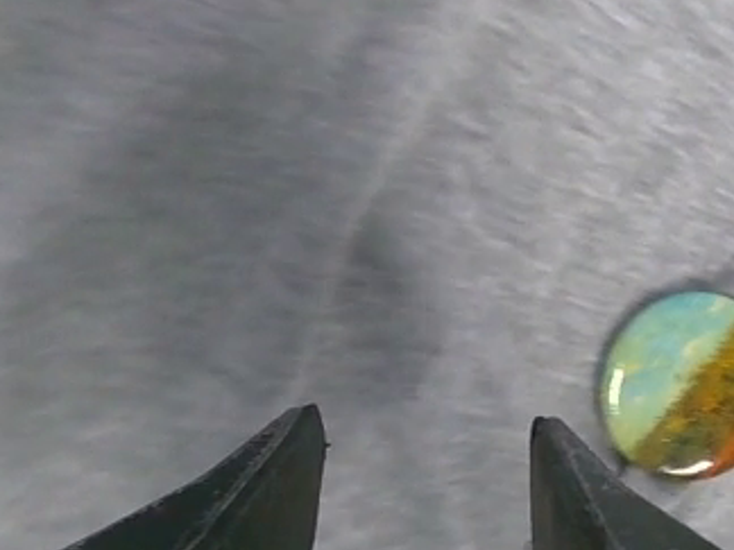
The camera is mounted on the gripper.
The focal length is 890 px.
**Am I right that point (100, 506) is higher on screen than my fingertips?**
No.

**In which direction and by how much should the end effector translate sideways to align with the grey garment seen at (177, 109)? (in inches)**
Around 1.6 inches left.

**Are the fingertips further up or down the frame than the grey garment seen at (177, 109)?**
The fingertips are further down in the frame.

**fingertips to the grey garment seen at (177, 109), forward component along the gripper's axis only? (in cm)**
4.1 centimeters along the approach axis.

